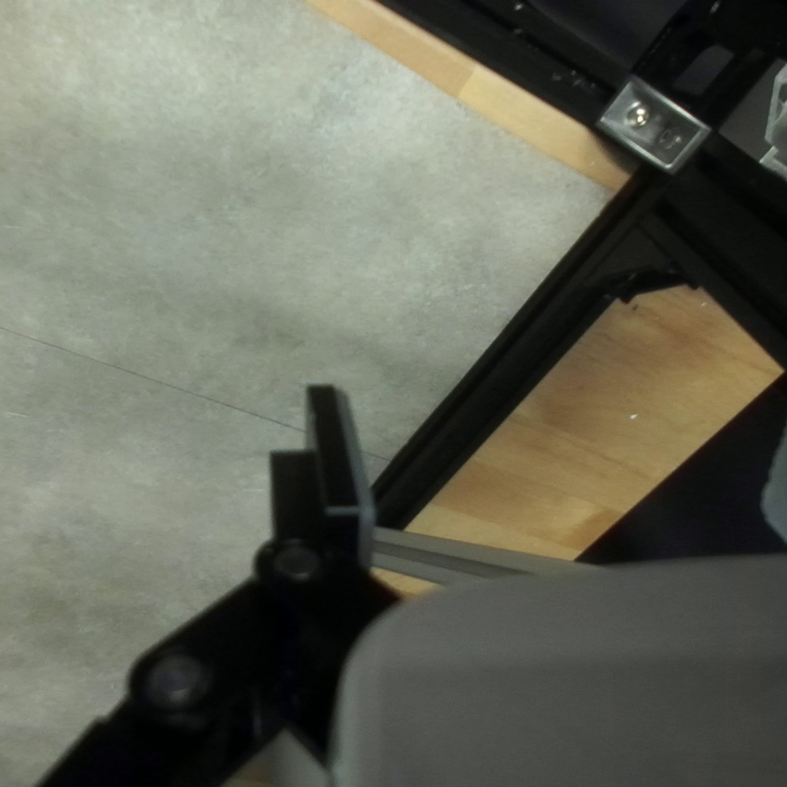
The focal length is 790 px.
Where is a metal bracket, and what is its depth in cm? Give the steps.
Position in the image: (646, 121)
Edges: (614, 99), (692, 154)
Size in the image = sqrt((692 - 614)**2 + (154 - 99)**2) = 95 px
True size ~ 3.5 cm
Depth = focal length * true size / size in the image = 790 * 3.5 / 95 = 29.1 cm
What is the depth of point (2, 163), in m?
0.287
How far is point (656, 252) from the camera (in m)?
0.296
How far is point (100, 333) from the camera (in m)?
0.338
